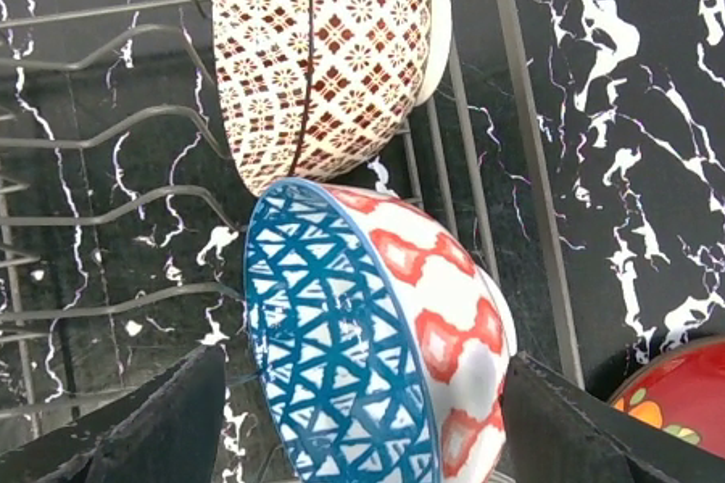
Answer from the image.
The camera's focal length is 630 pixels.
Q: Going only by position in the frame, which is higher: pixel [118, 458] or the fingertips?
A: the fingertips
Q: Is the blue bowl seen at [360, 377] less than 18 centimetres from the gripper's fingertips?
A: yep
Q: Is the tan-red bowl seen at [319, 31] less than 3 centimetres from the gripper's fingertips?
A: nope
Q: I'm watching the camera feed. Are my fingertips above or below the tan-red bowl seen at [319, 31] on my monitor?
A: below
